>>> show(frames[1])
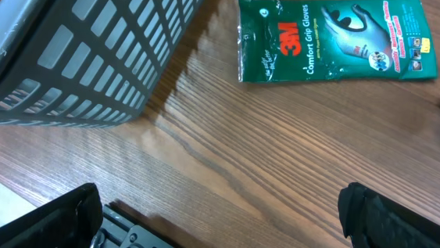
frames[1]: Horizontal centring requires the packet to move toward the left.
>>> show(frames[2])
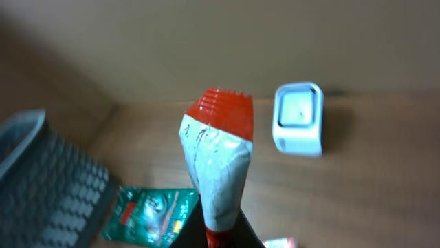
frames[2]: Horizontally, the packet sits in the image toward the left.
